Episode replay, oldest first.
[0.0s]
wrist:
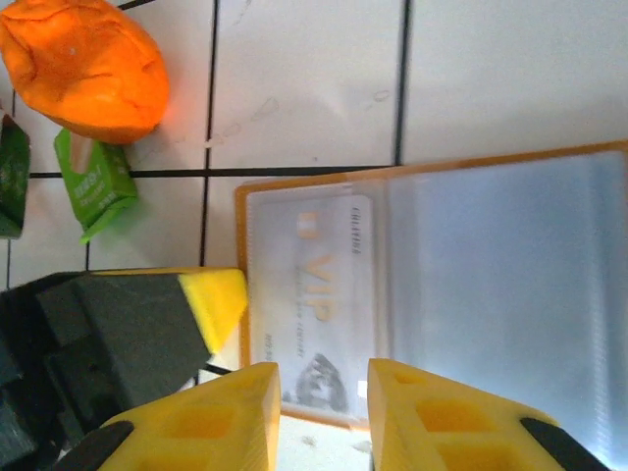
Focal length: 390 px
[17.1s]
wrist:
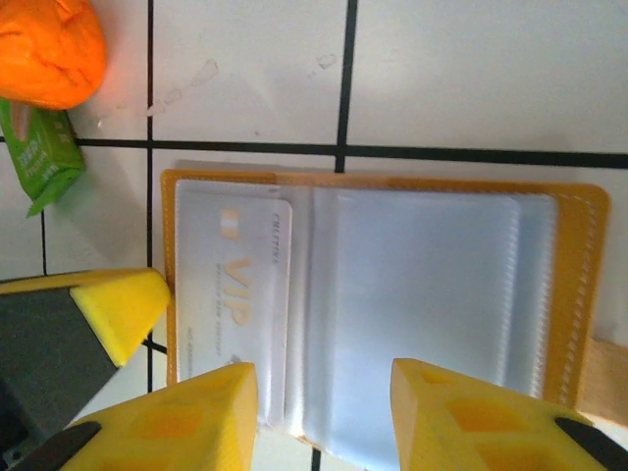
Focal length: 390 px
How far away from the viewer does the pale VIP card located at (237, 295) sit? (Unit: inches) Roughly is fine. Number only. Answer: 6
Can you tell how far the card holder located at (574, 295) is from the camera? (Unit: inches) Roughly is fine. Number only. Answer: 4
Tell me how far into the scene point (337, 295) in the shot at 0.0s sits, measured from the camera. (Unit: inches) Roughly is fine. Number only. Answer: 6
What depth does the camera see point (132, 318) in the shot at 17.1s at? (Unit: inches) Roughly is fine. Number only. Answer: 6
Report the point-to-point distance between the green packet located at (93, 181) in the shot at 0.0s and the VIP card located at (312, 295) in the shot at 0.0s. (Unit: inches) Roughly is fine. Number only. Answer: 6
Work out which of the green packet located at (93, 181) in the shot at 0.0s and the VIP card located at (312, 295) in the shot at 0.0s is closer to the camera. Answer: VIP card
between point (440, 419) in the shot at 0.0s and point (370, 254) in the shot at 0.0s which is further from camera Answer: point (370, 254) in the shot at 0.0s
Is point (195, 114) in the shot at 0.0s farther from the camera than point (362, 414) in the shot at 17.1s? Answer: yes
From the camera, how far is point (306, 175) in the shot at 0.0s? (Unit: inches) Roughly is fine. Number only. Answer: 7
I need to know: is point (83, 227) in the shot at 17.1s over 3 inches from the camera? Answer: yes
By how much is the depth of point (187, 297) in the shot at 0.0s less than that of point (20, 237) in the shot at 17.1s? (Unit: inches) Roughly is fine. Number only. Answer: 4
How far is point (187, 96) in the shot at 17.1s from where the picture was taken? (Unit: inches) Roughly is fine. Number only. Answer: 7
